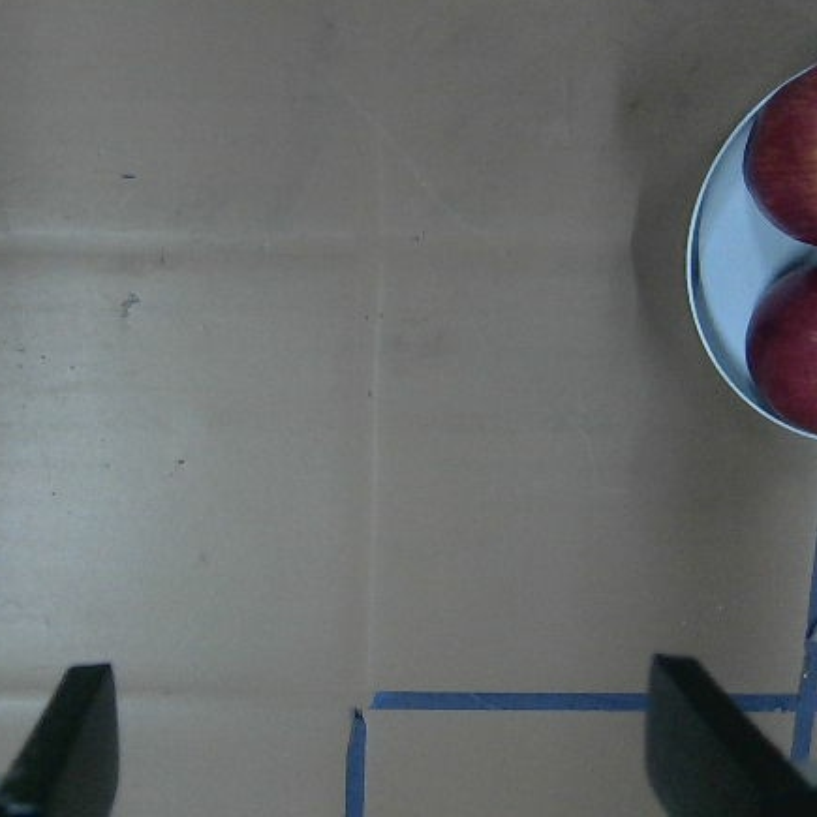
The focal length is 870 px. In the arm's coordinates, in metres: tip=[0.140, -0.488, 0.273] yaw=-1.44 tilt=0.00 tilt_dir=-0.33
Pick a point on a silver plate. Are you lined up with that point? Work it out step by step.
Silver plate: at (712, 271)
Going straight down, the gripper lands at: (340, 432)
Error right in the image ≈ 0.174 m
Error up in the image ≈ 0.074 m
Image right, in the arm's axes = (cos(yaw), sin(yaw)) = (cos(-1.44), sin(-1.44)) = (0.130, -0.991)
Image up, in the arm's axes = (-sin(yaw), cos(yaw)) = (0.991, 0.130)
Move = error right · image right + error up · image up = 0.174 · (0.130, -0.991) + 0.074 · (0.991, 0.130) = (0.096, -0.163) m
New position = tip + move = (0.140, -0.488) + (0.096, -0.163) = (0.236, -0.651) m
Distance to move = √(0.096² + (-0.163)²) = 0.189 m
Lined up (within 0.02 m)? 0.189 ≥ 0.02, so no
